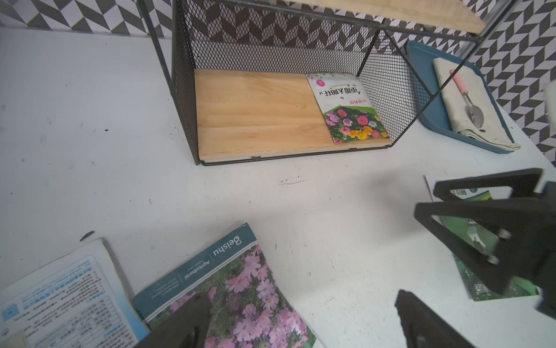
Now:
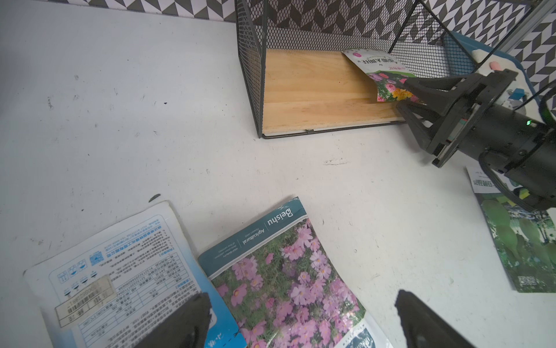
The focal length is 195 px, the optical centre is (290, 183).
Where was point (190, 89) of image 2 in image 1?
[137, 112]
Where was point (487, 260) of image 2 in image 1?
[445, 271]
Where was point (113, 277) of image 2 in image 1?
[29, 333]
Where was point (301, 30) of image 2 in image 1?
[263, 45]
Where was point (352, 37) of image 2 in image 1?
[316, 51]
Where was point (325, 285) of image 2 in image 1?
[273, 316]
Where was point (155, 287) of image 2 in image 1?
[79, 338]
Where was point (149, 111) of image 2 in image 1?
[88, 139]
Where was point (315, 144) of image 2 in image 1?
[271, 163]
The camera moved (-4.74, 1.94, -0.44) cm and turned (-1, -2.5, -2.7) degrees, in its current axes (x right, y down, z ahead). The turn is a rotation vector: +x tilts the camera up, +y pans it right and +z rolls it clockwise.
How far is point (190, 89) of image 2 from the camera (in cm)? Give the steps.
In image 1: (137, 112)
Lens distortion: small, but non-square pixels can throw off triangulation
Depth by eye ≈ 26.2 cm
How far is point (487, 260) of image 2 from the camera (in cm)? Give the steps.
In image 1: (445, 271)
Lens distortion: small, but non-square pixels can throw off triangulation
Depth by eye ≈ 25.0 cm
